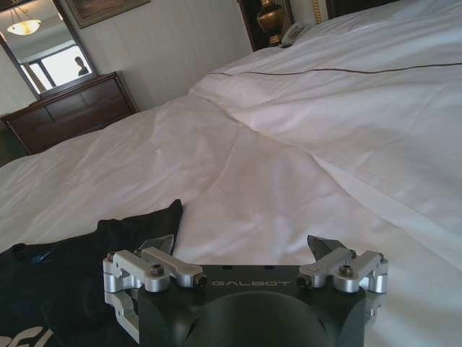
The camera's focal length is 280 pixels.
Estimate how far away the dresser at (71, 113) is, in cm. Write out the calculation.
Physical size ≈ 115.0 cm
Edge pixels: (16, 136), (126, 91)
Apparent size = √((126 - 16)² + (136 - 91)²) = 119 px
Depth = focal length · physical size / apparent size = 280 · 115.0 / 119 = 270.6 cm
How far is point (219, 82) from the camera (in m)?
1.084
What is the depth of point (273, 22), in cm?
215.6
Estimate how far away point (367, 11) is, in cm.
137.1
